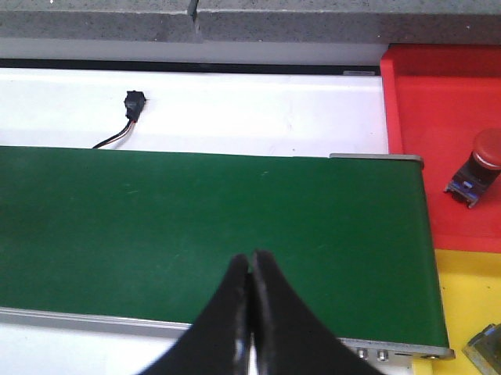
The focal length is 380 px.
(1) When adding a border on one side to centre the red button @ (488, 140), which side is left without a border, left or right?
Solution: left
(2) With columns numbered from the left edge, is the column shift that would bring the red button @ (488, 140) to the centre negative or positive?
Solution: negative
